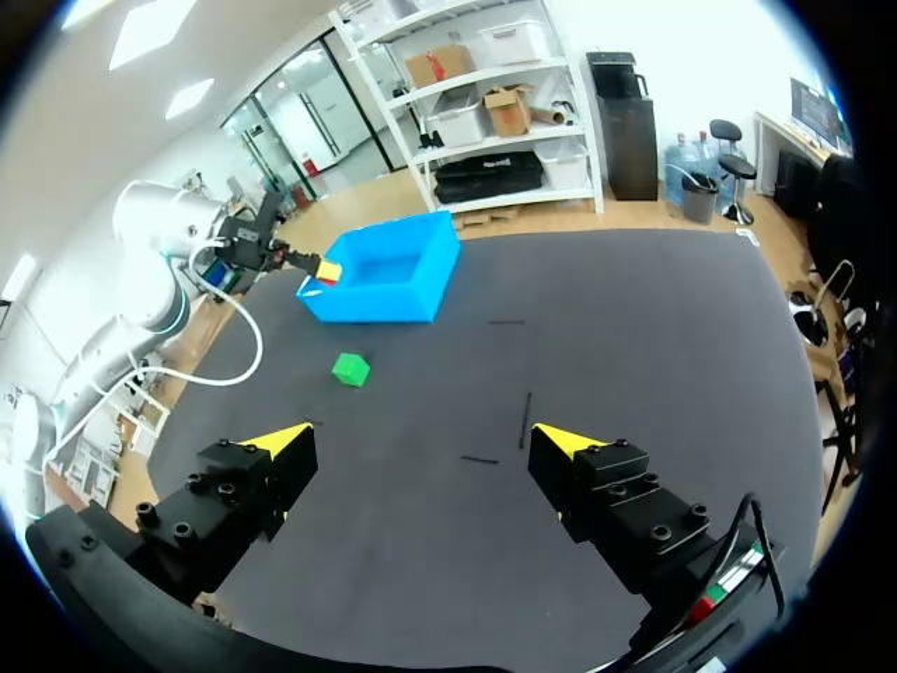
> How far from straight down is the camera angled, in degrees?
~43°.
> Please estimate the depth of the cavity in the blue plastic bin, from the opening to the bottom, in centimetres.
~7.1 cm.
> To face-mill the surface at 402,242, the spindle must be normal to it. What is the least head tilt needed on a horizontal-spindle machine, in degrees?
~5°.
